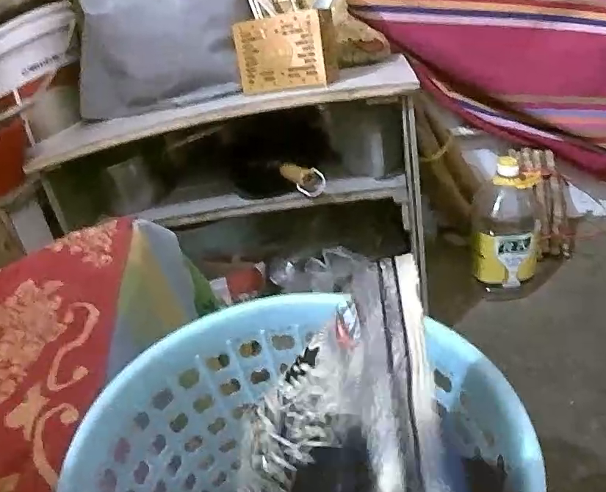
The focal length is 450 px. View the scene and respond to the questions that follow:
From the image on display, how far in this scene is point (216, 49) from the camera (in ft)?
2.445

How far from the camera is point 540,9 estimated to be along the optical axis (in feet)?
2.741

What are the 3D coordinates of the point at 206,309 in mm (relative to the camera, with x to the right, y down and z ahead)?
(-142, 88, 643)

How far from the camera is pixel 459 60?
3.072 ft

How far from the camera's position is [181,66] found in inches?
30.47

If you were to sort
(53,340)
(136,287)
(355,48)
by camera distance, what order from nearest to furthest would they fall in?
(53,340) < (136,287) < (355,48)

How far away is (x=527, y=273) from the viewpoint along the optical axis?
0.947m

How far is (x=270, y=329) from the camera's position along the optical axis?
0.975ft

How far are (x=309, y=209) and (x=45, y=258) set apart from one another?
68.2 centimetres

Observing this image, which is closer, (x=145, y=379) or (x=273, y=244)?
(x=145, y=379)

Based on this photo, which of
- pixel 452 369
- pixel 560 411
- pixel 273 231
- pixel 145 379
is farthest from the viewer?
pixel 273 231

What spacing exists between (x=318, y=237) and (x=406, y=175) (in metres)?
0.343

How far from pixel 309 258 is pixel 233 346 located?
2.260ft

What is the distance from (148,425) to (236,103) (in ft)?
1.877

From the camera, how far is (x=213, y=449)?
0.997 ft

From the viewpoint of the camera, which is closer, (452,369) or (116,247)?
(452,369)

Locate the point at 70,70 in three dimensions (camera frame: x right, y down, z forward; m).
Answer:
(-0.591, -0.442, 0.957)

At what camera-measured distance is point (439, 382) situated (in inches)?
9.74

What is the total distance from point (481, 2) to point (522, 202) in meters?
0.472

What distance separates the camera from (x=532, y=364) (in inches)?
31.78

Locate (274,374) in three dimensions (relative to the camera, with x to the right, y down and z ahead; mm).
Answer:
(-22, 89, 310)

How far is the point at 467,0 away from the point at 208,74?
1.897ft

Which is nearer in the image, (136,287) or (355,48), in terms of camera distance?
(136,287)
